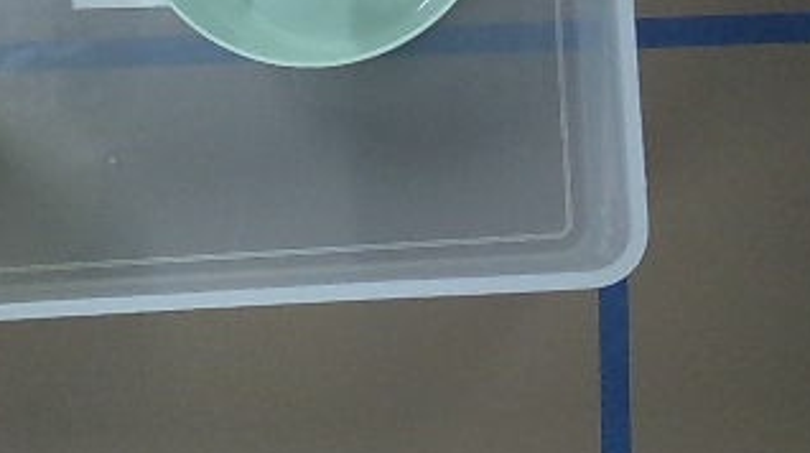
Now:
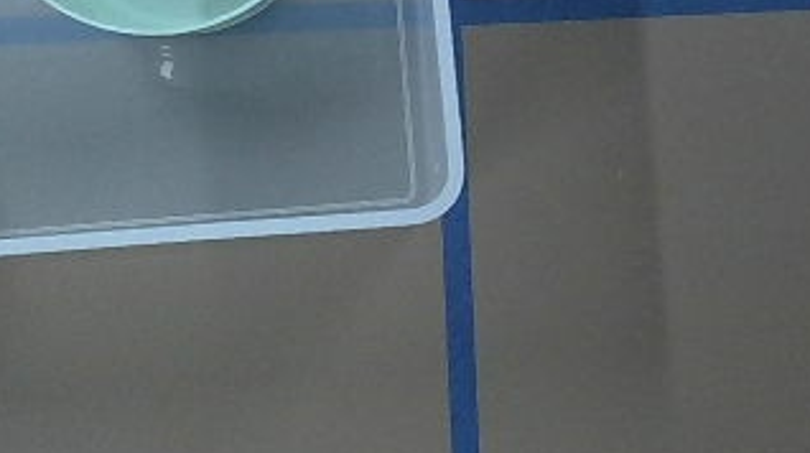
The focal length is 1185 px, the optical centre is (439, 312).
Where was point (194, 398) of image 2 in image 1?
[338, 434]
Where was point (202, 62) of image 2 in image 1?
[350, 84]
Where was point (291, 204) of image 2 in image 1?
[441, 236]
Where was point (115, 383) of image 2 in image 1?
[258, 416]
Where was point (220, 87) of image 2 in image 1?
[369, 113]
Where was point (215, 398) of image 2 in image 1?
[359, 435]
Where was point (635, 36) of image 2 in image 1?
out of view
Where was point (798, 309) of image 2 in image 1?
out of view
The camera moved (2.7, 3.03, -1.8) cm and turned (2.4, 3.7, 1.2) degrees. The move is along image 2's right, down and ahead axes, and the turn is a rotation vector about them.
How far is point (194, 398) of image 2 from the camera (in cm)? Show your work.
Same point in image 1: (338, 434)
Lens distortion: small
Corrected for the turn = (338, 434) rotated by (-2.4, -3.7, -1.2) degrees = (263, 488)
Disparity in y = 488 - 398 = 90 px
Pixels from centre = 488 - 312 = 176 px
Depth = (focal length * move down - pixels from centre * move ahead) / disparity = (1185 * 3.03 - 176 * (-1.8)) / 90 = (3590.55 - (-316.8)) / 90 = 3907.35 / 90 = 43.4 cm
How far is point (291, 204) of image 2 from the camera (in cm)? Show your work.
Same point in image 1: (441, 236)
Lens distortion: small
Corrected for the turn = (441, 236) rotated by (-2.4, -3.7, -1.2) degrees = (363, 286)
Disparity in y = 286 - 204 = 82 px
Pixels from centre = 286 - 312 = -26 px
Depth = (focal length * move down - pixels from centre * move ahead) / disparity = (1185 * 3.03 - (-26) * (-1.8)) / 82 = (3590.55 - 46.8) / 82 = 3543.75 / 82 = 43.2 cm
